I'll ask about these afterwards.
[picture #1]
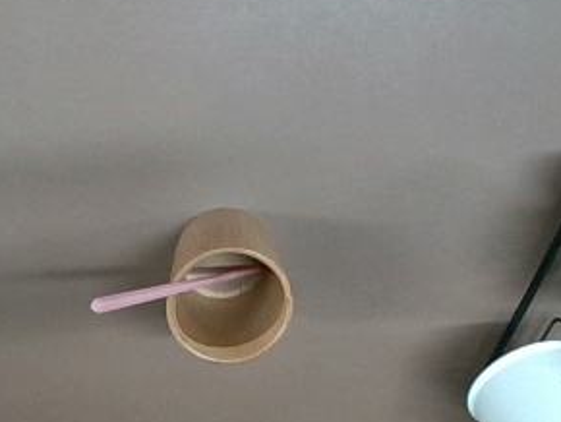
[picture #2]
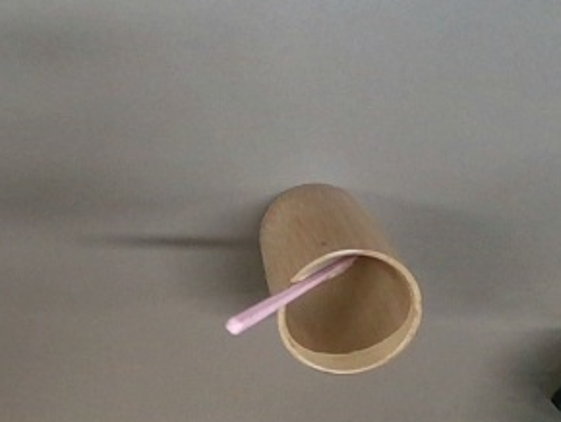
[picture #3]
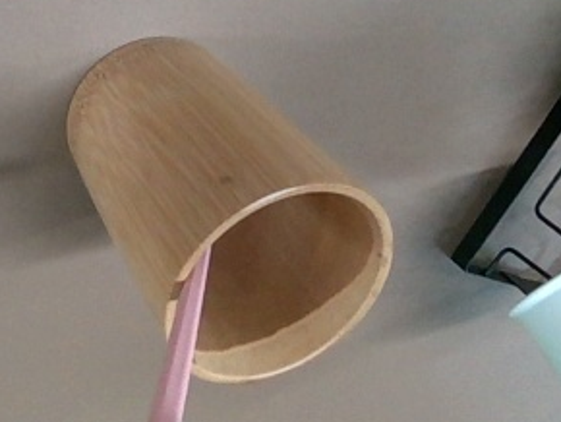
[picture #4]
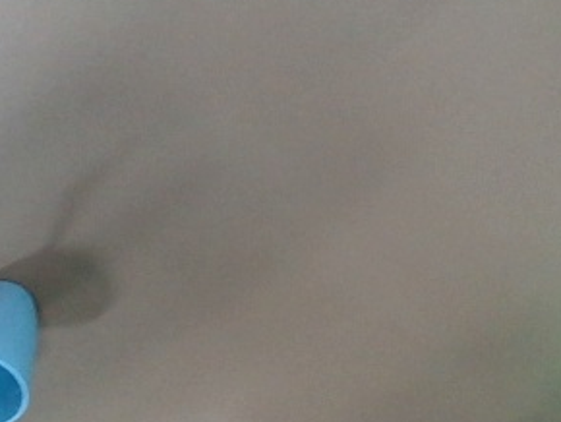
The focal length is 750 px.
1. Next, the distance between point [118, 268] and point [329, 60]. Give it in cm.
Approx. 24.0 cm
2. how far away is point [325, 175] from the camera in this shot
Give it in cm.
Approx. 58.9 cm
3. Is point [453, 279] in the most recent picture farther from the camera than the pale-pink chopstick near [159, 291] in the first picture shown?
Yes
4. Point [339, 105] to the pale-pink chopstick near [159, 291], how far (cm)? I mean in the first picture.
Approx. 21.9 cm
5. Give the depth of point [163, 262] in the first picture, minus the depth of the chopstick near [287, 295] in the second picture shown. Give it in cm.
19.5 cm
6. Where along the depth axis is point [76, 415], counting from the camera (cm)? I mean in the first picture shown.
Approx. 63.0 cm
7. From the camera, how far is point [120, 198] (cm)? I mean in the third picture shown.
Approx. 26.3 cm
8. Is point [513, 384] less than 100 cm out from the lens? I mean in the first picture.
Yes
